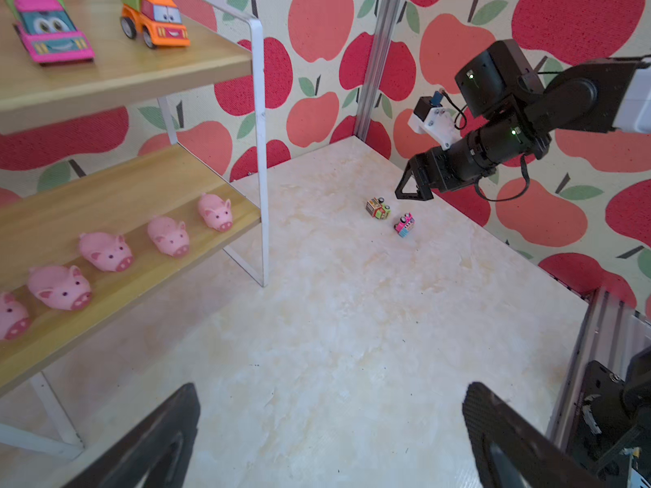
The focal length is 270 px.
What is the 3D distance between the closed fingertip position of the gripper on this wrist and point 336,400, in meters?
0.334

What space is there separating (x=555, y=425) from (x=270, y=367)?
0.438 metres

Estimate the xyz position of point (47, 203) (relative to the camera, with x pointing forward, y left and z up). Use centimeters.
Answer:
(32.0, 31.8, 4.4)

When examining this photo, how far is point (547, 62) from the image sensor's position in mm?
507

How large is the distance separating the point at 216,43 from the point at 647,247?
31.45 inches

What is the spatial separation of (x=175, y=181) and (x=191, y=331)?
20.7cm

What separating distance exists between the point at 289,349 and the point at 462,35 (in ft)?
2.308

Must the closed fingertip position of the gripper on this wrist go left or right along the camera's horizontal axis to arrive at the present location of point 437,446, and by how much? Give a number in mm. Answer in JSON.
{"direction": "right", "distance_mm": 150}

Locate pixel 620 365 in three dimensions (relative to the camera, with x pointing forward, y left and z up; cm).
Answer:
(48.8, -53.7, -20.7)

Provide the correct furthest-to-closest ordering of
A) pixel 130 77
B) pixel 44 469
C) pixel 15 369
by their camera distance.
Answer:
pixel 44 469
pixel 15 369
pixel 130 77

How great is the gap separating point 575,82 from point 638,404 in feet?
1.260

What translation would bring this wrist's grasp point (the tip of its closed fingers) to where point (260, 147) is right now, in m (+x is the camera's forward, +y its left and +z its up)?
(0.191, 0.069, 0.143)

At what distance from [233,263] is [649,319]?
2.845 feet

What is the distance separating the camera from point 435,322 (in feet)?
1.603

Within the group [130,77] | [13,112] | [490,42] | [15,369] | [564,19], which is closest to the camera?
[13,112]

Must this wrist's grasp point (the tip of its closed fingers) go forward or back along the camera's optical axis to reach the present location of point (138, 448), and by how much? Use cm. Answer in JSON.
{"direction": "back", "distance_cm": 2.7}

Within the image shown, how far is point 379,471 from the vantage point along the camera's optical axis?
0.346 m

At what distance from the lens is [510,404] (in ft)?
1.378

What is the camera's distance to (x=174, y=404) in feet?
0.274

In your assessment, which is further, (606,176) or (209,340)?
(606,176)

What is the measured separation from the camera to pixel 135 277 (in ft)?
0.922

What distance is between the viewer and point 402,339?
46.0cm

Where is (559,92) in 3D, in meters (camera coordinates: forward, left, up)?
(0.269, -0.239, 0.144)

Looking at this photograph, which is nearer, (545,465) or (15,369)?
(545,465)

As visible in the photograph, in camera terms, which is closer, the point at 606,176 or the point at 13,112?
the point at 13,112

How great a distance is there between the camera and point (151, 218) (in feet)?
1.080

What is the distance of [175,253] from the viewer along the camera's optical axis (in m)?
0.293
